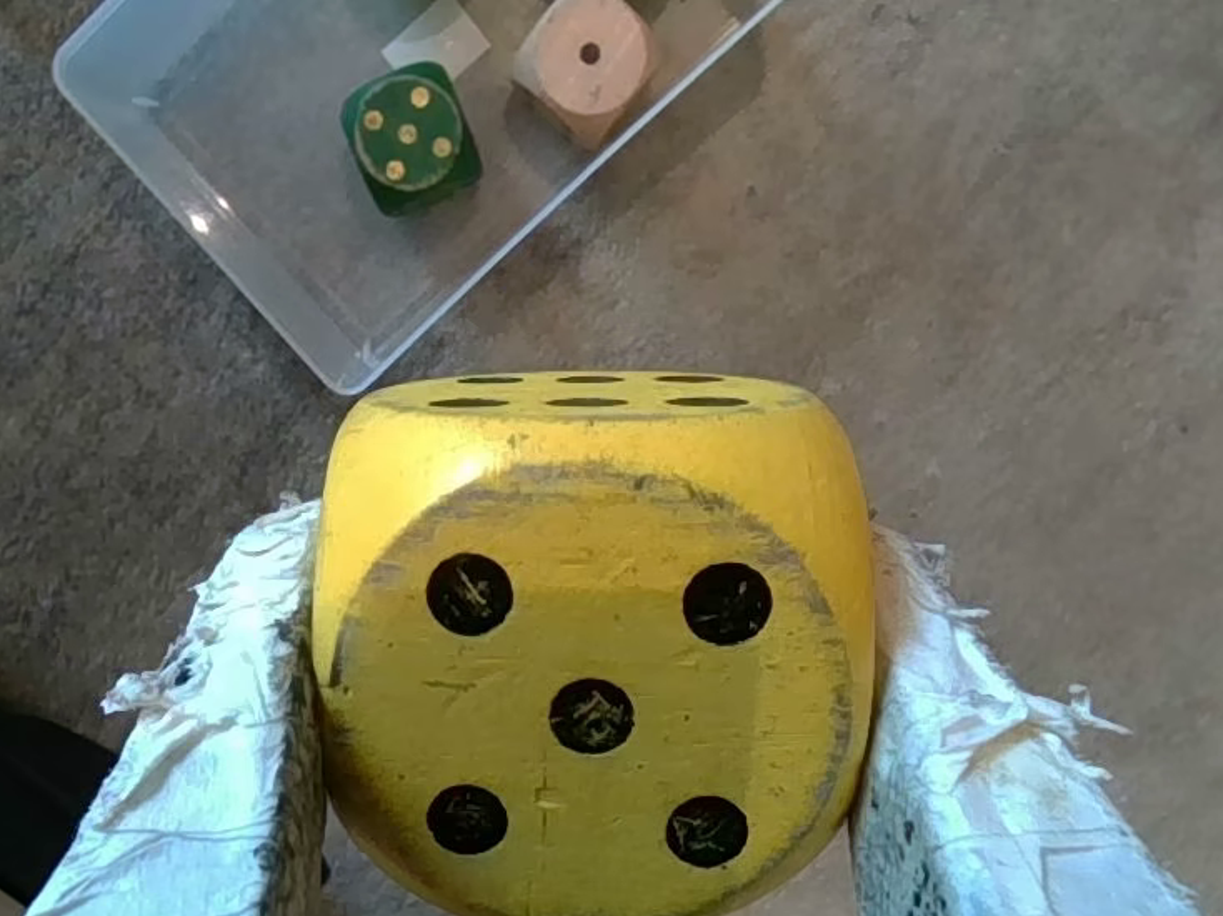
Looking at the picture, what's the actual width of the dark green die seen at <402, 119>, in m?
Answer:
Probably around 0.048m.
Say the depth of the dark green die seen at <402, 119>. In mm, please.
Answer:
Approximately 450mm.
